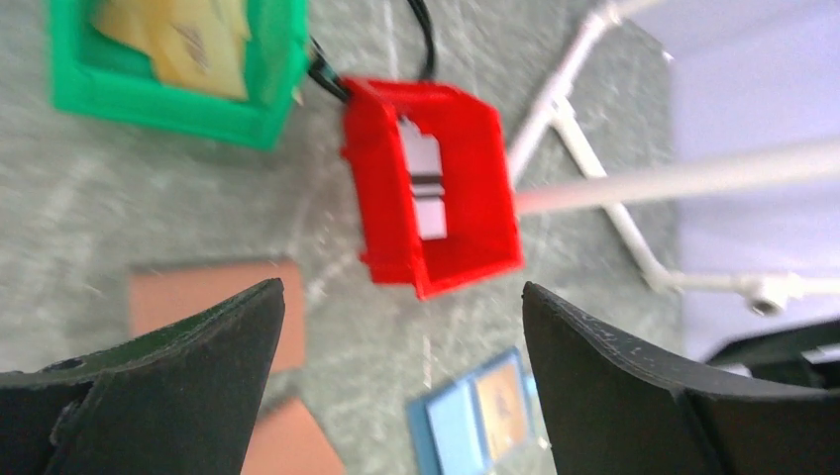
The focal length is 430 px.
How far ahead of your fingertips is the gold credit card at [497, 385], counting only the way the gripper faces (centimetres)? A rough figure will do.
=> About 8 centimetres along the axis.
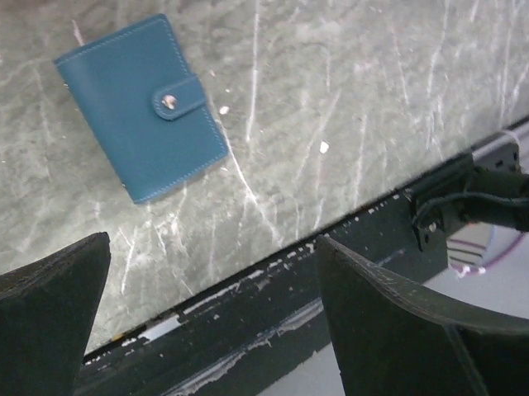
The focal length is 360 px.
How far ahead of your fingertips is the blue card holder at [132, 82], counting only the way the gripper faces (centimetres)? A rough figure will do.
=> About 12 centimetres along the axis.
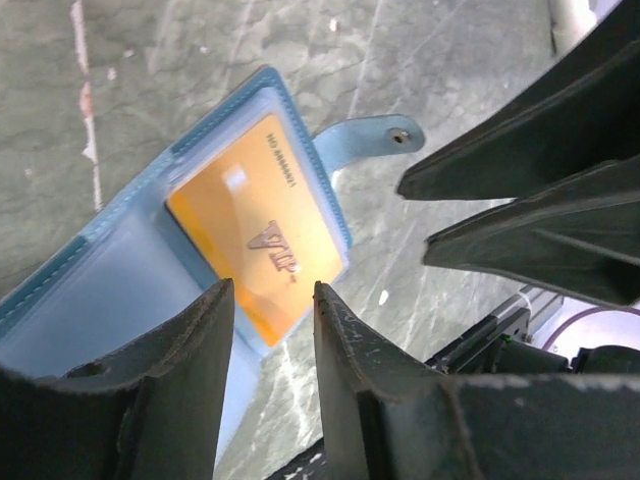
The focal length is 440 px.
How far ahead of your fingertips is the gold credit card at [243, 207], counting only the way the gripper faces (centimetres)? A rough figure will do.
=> About 3 centimetres along the axis.
